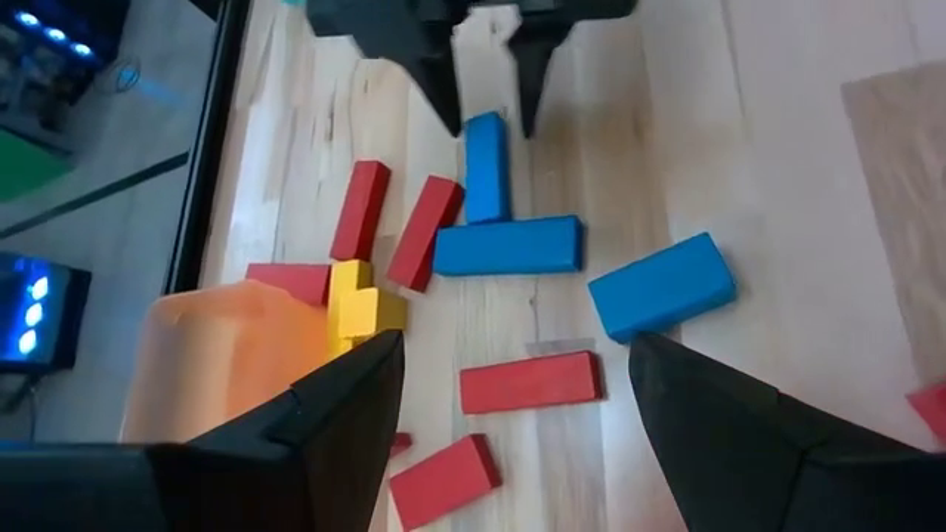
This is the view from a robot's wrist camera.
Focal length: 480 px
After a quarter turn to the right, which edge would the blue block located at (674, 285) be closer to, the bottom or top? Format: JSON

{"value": "bottom"}

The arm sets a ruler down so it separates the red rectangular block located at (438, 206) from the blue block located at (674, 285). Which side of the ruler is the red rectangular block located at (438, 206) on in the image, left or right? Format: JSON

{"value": "left"}

